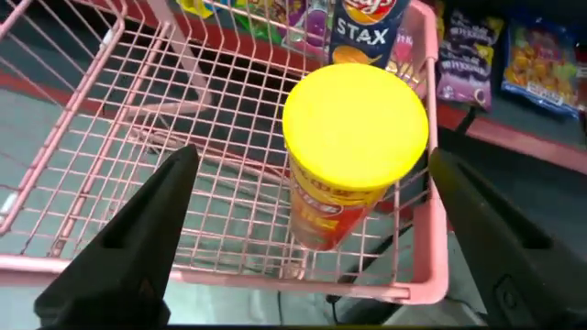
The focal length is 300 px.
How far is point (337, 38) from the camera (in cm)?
29.9
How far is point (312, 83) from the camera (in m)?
0.15
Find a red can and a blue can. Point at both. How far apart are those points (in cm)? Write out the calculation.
Red can: at (353, 137), depth ~ 14.2 cm
Blue can: at (368, 27), depth ~ 27.2 cm
Difference across the image ~ 12.3 cm
Depth difference = 27.2 - 14.2 = 13.0 cm
Straight-line distance = sqrt(difference across the image**2 + depth difference**2) = sqrt(12.3**2 + 13.0**2) = 17.9 cm
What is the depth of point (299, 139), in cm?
14.1
